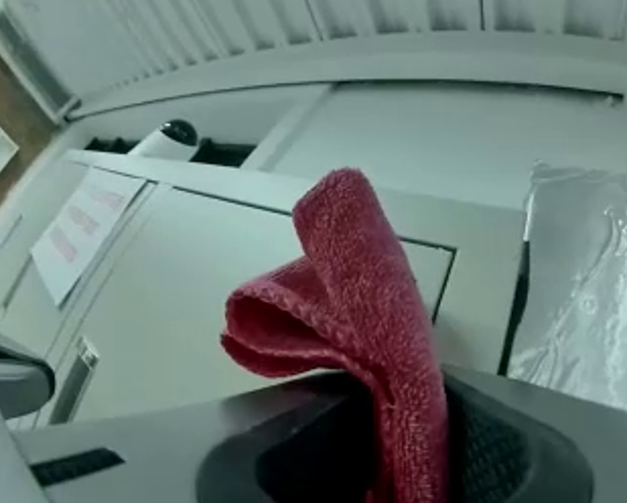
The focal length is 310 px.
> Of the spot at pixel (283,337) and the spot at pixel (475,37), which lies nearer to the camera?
the spot at pixel (283,337)
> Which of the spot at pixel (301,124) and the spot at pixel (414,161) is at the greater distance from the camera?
the spot at pixel (301,124)
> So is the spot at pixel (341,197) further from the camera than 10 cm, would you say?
nope
